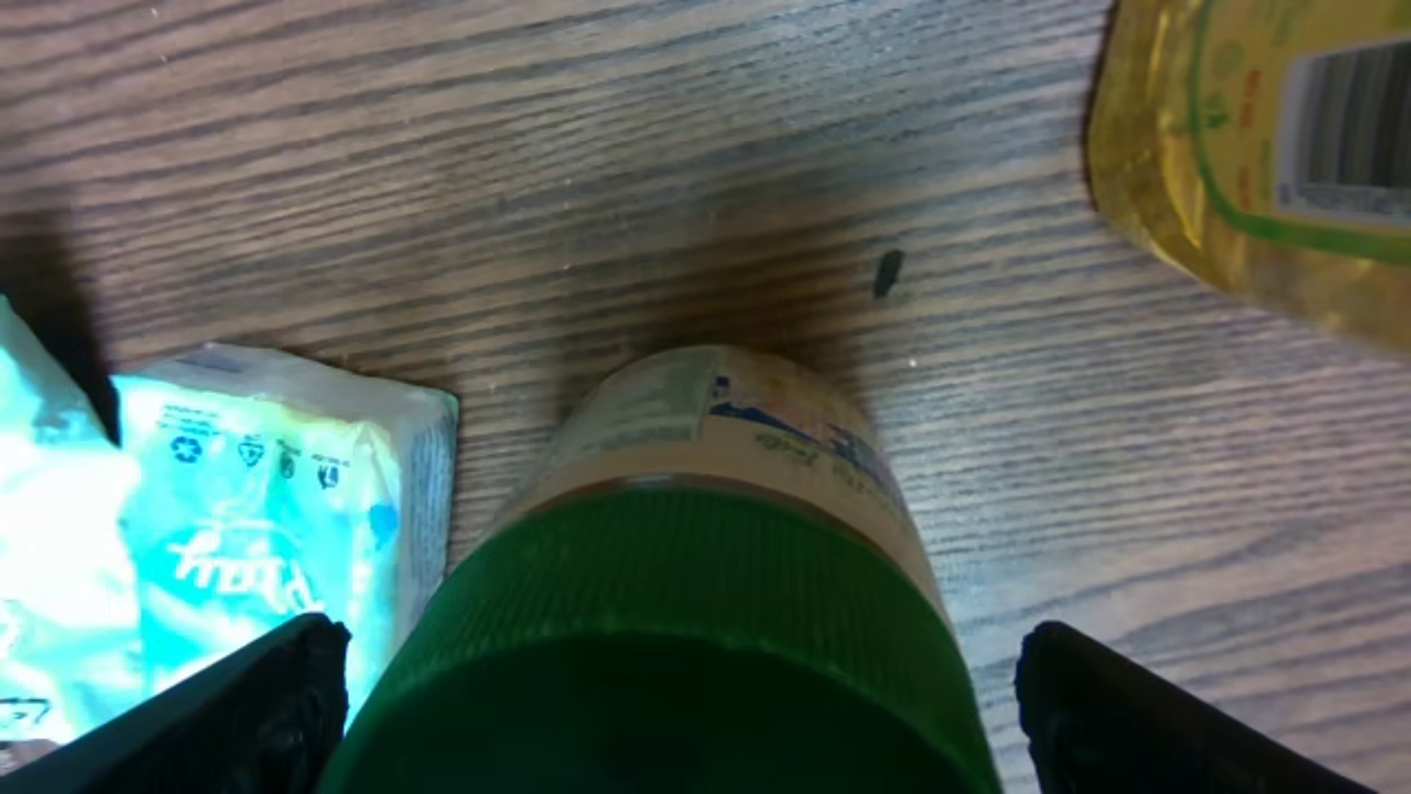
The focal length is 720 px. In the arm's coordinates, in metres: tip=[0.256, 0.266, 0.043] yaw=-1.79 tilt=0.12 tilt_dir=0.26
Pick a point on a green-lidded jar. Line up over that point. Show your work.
Green-lidded jar: pixel (684, 638)
Where the gripper would land: (714, 488)
Offset right in the image ~ 0.001 m
Offset up in the image ~ 0.029 m (as if seen from straight overhead; perspective puts the point's pixel below the landing spot)
Image right, in the arm's axes = (cos(yaw), sin(yaw)) = (cos(-1.79), sin(-1.79)) = (-0.217, -0.976)
Image up, in the arm's axes = (-sin(yaw), cos(yaw)) = (0.976, -0.217)
Move = offset right * image right + offset up * image up = 0.001 * (-0.217, -0.976) + 0.029 * (0.976, -0.217) = (0.028, -0.007) m
Target = tip + move = (0.256, 0.266) + (0.028, -0.007) = (0.284, 0.259) m
Distance to move = sqrt(0.028**2 + (-0.007)**2) = 0.029 m
Lined up before the move (within 0.02 m)? 0.029 >= 0.02, so no
